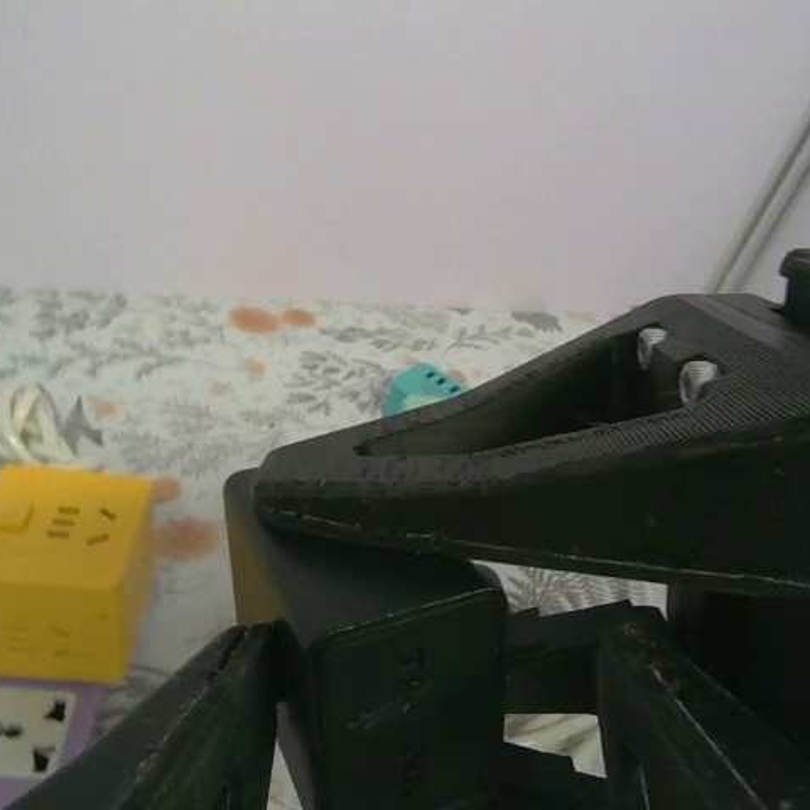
Poking the purple power strip so it moves toward the image's vertical centre line: right or left side?
left

If you kept only the pixel columns with index below width / 2, would the yellow cube socket still be visible?
yes

After a left-right mirror of this image, would the yellow cube socket sit in the right or left half?
right

Reading the image from its top edge downward, does the purple power strip come before the yellow cube socket?
no

